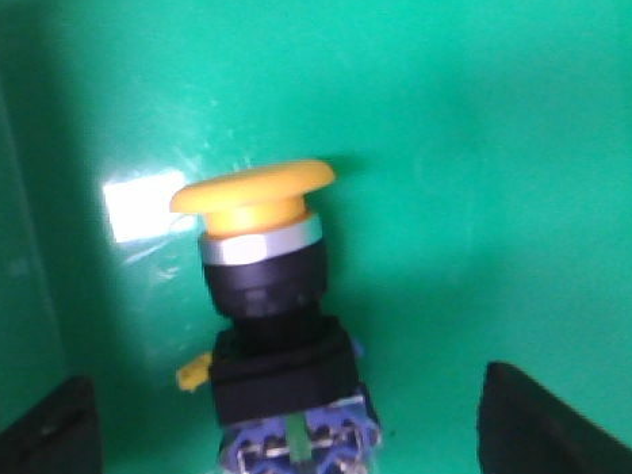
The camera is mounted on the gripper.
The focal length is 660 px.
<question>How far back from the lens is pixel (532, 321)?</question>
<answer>About 18.6 centimeters</answer>
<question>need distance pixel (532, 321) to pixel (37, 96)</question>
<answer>About 14.6 centimeters</answer>
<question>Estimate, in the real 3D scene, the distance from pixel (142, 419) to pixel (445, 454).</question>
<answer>About 8.4 centimeters</answer>
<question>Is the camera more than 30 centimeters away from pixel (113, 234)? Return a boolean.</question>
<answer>False</answer>
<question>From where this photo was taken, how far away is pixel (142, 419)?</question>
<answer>About 17.9 centimeters</answer>
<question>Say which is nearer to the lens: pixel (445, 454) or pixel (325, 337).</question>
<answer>Pixel (325, 337)</answer>
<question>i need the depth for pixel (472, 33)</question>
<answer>About 18.1 centimeters</answer>
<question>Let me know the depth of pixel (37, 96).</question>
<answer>About 17.2 centimeters</answer>
